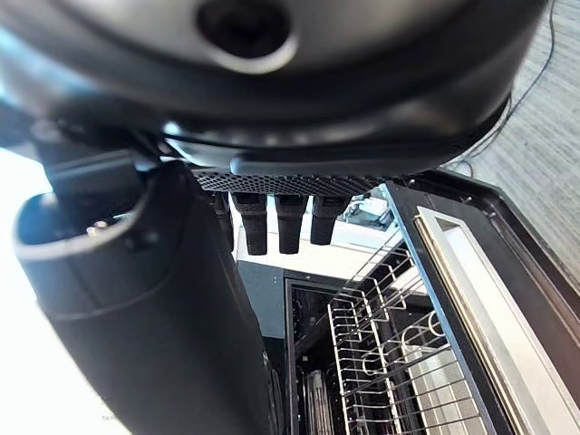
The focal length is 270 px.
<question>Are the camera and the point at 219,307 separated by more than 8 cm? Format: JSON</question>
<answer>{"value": false}</answer>
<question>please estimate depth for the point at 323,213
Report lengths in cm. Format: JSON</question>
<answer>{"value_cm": 14.9}</answer>
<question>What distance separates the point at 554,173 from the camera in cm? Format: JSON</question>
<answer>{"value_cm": 74.1}</answer>
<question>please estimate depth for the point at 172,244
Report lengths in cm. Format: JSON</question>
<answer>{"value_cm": 5.0}</answer>
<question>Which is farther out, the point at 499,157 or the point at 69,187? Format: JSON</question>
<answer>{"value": "point at 499,157"}</answer>
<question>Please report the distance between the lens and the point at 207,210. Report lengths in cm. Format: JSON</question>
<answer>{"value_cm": 6.1}</answer>
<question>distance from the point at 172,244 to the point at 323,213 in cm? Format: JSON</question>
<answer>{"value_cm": 10.7}</answer>
